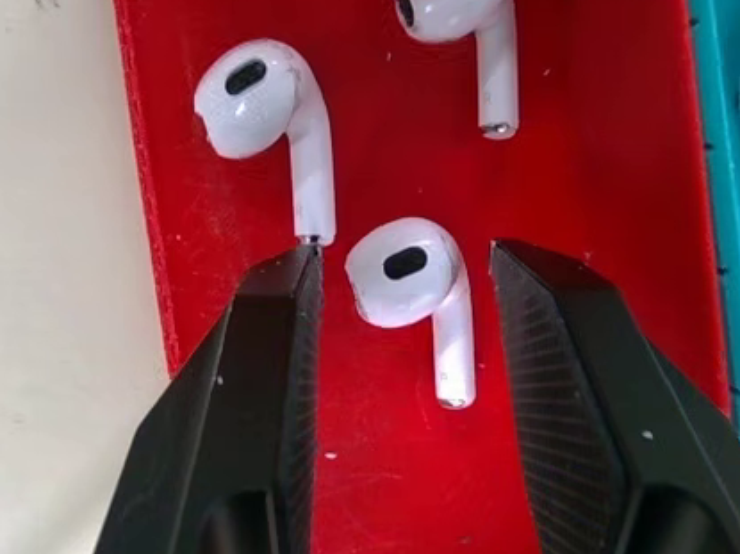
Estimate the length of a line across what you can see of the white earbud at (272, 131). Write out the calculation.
Real span: about 3.6 cm
Edge pixels: (231, 49), (329, 243)
Span in pixels = sqrt((329 - 231)^2 + (243 - 49)^2) = 217 px
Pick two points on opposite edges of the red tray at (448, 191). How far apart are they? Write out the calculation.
Real span: about 8.8 cm
Edge pixels: (150, 227), (701, 162)
Span in pixels = sqrt((701 - 150)^2 + (227 - 162)^2) = 555 px
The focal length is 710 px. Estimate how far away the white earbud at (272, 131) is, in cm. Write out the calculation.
Depth = focal length * real span / span in pixels = 710 * 3.6 / 217 = 11.8 cm
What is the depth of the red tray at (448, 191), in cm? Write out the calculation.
Depth = focal length * real span / span in pixels = 710 * 8.8 / 555 = 11.3 cm
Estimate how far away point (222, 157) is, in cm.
12.1
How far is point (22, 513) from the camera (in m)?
0.122
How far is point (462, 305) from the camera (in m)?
0.124
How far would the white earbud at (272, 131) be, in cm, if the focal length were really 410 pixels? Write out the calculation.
Depth = focal length * real span / span in pixels = 410 * 3.6 / 217 = 6.8 cm
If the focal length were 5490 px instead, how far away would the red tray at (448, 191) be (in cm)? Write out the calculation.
Depth = focal length * real span / span in pixels = 5490 * 8.8 / 555 = 87.0 cm
